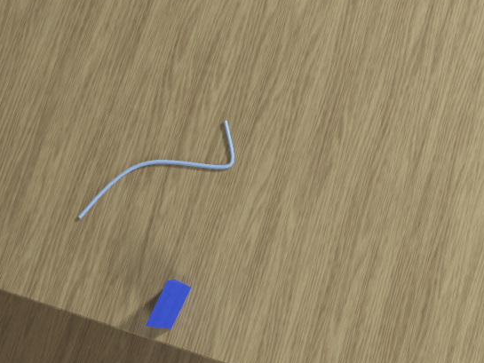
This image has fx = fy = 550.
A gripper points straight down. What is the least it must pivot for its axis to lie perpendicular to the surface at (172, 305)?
71 degrees
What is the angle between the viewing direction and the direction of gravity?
9 degrees
